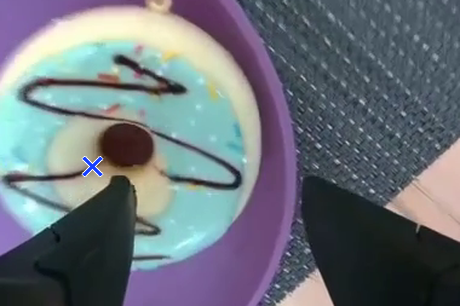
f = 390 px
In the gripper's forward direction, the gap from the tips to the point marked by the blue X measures 0.8 centimetres.
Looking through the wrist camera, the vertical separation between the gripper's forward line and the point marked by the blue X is 0.4 centimetres up.
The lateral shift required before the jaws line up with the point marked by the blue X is 3.8 centimetres to the left.
